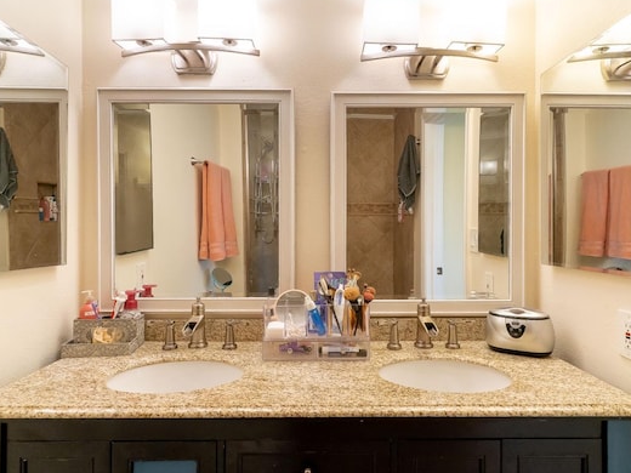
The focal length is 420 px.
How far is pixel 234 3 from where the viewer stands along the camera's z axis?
1.36m

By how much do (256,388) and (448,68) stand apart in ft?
4.00

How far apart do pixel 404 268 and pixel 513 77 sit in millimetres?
789

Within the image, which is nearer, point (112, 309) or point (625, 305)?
point (625, 305)

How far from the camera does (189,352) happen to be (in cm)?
138

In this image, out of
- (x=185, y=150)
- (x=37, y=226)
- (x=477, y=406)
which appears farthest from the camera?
(x=185, y=150)

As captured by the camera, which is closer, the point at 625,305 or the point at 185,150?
the point at 625,305

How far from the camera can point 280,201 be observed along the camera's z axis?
1.48m

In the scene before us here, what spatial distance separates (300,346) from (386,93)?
0.90 meters

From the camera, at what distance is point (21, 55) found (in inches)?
45.8

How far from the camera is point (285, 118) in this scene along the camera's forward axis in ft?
4.82

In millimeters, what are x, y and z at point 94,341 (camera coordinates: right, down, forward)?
(-705, 334, 1364)

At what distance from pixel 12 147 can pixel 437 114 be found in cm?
130

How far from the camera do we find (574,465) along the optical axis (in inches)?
38.4

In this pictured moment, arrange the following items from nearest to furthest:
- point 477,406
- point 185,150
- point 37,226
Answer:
point 477,406, point 37,226, point 185,150

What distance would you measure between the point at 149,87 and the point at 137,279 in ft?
2.20

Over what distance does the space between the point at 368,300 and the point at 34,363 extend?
3.30 feet

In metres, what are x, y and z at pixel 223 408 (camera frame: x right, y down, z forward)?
(-0.20, 0.38, 0.96)

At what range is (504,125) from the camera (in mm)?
1495

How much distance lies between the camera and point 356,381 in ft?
3.66

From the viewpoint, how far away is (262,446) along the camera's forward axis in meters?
0.97

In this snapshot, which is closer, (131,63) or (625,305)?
(625,305)

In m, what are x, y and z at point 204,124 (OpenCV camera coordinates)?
(-0.39, -0.39, 1.48)
